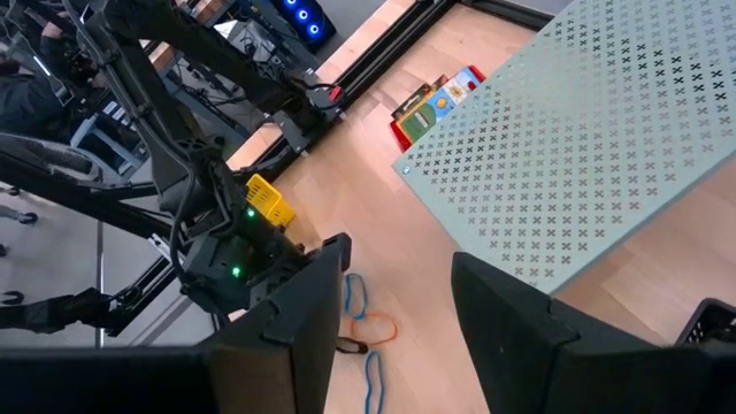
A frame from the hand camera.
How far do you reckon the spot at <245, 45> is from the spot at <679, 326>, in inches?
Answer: 114.2 inches
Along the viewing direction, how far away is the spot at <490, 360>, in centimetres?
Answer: 8.3 centimetres
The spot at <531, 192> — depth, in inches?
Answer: 12.9 inches
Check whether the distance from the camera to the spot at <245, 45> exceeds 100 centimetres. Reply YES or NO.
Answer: YES
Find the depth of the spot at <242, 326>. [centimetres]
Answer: 6.4 centimetres
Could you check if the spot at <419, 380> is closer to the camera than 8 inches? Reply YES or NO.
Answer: NO
